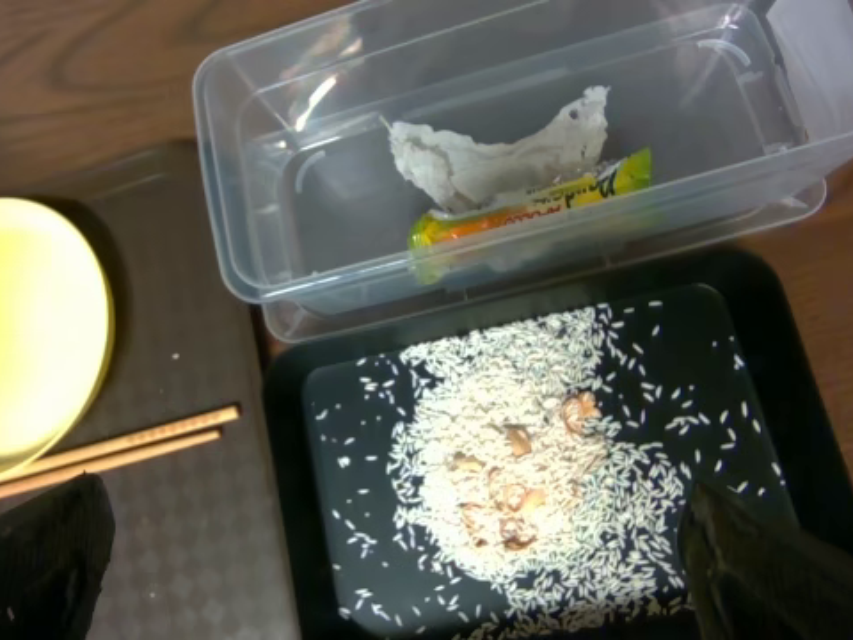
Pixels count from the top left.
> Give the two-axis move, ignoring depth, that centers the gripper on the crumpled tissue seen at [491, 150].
right: 59 mm, up: 20 mm
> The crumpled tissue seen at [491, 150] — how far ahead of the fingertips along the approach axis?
275 mm
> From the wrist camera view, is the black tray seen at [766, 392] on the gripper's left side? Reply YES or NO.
NO
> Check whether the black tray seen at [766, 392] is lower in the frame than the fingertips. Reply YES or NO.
NO
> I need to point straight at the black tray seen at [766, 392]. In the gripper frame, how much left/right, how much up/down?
right: 201 mm, down: 92 mm
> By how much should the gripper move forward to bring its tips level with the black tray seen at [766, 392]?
191 mm
